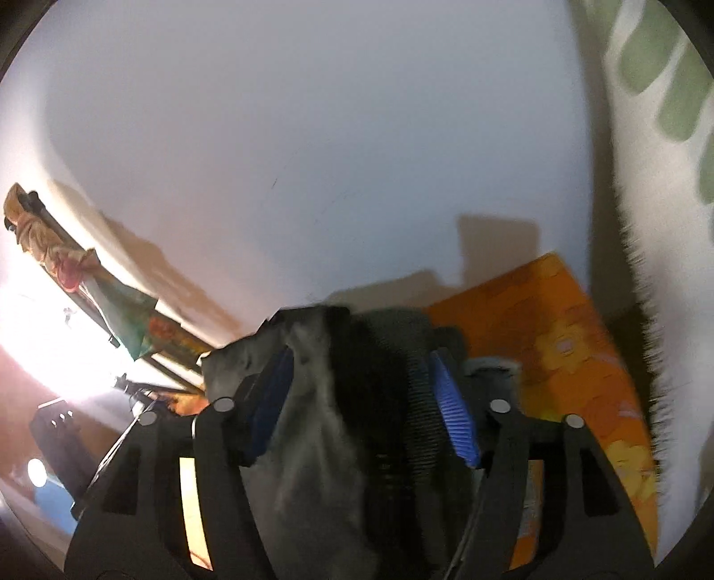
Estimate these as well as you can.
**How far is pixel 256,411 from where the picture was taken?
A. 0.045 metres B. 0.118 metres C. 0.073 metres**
C

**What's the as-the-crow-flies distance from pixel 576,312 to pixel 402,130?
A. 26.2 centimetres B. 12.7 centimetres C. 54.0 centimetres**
A

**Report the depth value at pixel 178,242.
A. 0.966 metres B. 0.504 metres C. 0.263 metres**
C

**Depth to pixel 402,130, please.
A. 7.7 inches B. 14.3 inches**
A

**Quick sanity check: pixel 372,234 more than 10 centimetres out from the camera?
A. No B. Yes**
B

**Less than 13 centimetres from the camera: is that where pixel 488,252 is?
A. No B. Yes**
A

